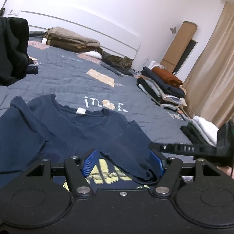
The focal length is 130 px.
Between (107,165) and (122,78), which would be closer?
(107,165)

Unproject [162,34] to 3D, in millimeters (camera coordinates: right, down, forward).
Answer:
(753, -1405, 1868)

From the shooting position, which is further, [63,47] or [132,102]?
[63,47]

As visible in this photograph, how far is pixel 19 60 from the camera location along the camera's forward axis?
0.353 meters

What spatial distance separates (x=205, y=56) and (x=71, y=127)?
2.012 m

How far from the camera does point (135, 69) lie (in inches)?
82.38

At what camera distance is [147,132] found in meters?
0.515

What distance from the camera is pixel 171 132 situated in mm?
613

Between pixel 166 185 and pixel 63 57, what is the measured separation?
3.382 ft

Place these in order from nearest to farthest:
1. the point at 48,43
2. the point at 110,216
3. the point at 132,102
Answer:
the point at 110,216 → the point at 132,102 → the point at 48,43

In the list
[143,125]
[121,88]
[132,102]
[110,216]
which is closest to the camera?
[110,216]

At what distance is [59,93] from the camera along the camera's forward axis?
1.464ft

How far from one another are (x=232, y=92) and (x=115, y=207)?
1.799 metres

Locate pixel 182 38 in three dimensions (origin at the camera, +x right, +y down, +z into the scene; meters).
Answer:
(1.057, -1.284, 1.738)

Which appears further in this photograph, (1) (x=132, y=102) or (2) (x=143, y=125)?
(1) (x=132, y=102)

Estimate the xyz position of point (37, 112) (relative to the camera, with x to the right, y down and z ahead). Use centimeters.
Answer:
(-19.2, -1.0, 28.8)

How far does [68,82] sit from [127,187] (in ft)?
1.602

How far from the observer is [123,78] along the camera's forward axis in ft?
3.716

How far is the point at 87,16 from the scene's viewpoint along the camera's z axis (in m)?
1.298

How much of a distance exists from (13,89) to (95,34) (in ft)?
4.916

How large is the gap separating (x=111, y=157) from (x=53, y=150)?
13.3cm

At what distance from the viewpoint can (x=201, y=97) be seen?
5.001 ft

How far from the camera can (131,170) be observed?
0.294m
